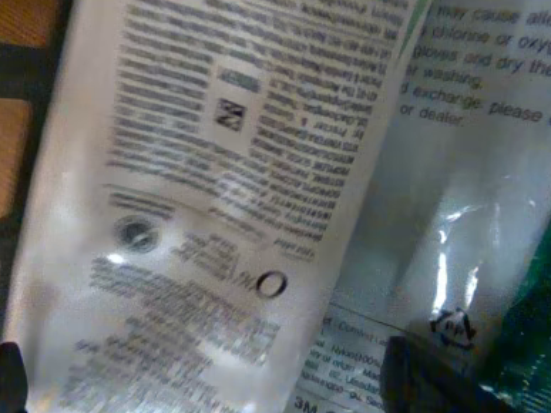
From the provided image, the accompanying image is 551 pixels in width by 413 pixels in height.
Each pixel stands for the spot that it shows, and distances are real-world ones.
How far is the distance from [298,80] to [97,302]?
0.057 m

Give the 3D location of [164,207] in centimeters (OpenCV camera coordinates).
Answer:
(-1.9, 0.0, 7.8)

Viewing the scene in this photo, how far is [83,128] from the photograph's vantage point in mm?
76

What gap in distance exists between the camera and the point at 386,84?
7.0cm

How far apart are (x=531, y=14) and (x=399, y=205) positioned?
34 mm

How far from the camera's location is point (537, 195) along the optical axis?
79 millimetres

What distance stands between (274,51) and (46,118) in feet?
0.154

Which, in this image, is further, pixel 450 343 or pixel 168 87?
pixel 450 343

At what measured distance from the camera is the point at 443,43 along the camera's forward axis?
0.077 meters

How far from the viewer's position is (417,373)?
0.281 feet

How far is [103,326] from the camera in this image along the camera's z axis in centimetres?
8.9

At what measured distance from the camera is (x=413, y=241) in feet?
0.284

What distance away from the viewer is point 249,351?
86mm

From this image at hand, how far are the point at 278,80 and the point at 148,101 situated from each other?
0.021m

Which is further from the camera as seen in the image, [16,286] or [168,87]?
[16,286]

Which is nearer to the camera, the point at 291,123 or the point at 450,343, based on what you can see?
the point at 291,123

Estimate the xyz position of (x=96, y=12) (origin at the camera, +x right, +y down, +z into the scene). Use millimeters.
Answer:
(-28, -31, 69)

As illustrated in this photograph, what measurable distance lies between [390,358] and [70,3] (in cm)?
9.0

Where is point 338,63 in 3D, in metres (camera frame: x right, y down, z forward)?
(0.009, -0.020, 0.066)

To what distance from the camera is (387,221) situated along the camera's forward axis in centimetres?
8.7
